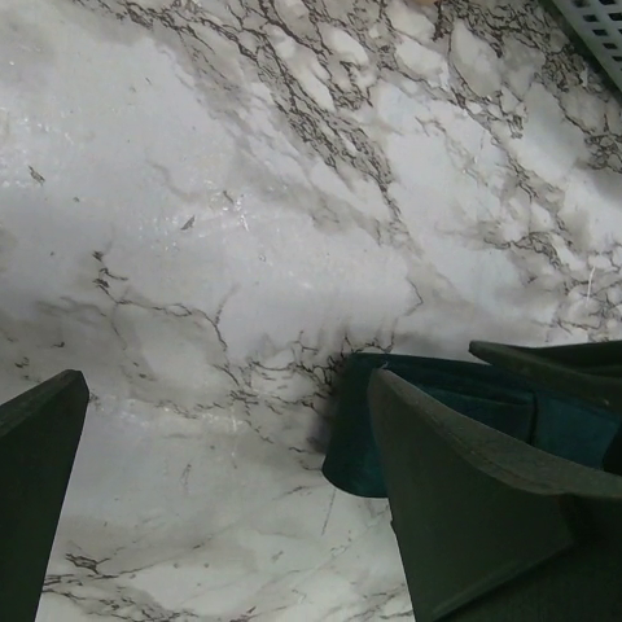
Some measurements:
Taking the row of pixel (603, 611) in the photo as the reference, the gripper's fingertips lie above it.
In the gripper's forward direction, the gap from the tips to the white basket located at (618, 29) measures 169 mm.
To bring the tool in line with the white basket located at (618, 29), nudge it right.
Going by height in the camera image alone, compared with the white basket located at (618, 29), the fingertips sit lower.
